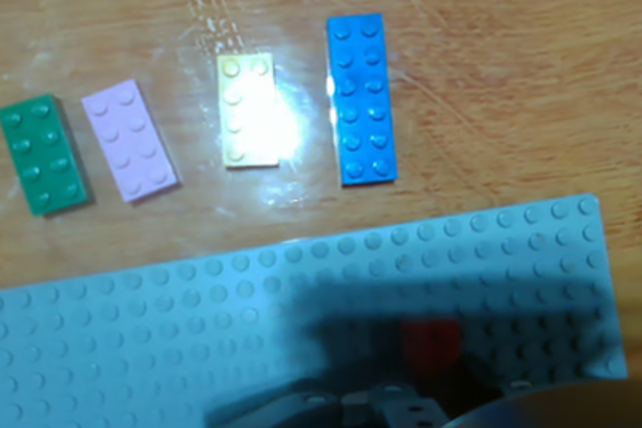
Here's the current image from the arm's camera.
Query: In this photo, which way should my eyes move to go from the yellow block at column 245, row 72 to the small blue Lego block at column 358, row 75, right or left?
Result: right
Query: In a left-right flipped copy of this picture, which side would the yellow block at column 245, row 72 be on relative to the small blue Lego block at column 358, row 75, right or left?
Result: right
